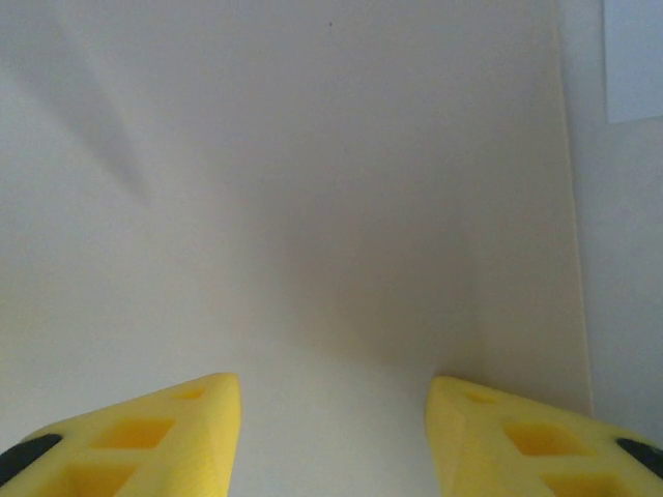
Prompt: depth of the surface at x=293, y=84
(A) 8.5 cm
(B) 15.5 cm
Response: A

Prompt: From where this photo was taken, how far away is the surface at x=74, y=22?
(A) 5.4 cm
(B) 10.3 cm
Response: B

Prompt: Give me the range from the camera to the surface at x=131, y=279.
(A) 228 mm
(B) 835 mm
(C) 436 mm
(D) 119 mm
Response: D

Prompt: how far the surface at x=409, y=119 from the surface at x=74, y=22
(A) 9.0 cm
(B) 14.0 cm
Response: A

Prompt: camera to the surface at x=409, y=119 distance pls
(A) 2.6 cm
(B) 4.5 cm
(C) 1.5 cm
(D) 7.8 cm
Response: D

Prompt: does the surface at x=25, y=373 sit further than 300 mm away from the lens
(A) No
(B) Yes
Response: A

